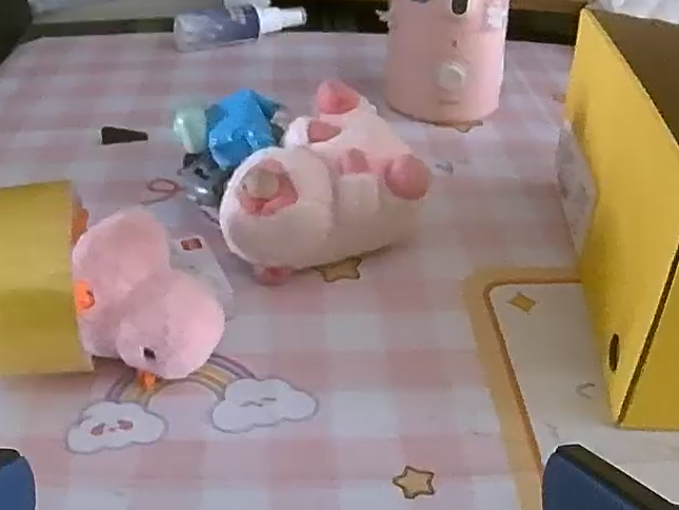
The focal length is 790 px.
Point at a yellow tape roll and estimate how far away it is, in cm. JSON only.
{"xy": [20, 280], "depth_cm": 30.0}
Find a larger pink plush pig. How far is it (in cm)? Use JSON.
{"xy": [319, 195], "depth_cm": 37.8}
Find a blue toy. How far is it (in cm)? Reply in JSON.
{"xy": [237, 126], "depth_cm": 40.3}
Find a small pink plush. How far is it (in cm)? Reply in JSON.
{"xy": [145, 300], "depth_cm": 32.7}
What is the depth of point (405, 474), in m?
0.31
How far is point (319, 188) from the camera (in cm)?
37.8
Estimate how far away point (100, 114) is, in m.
0.57
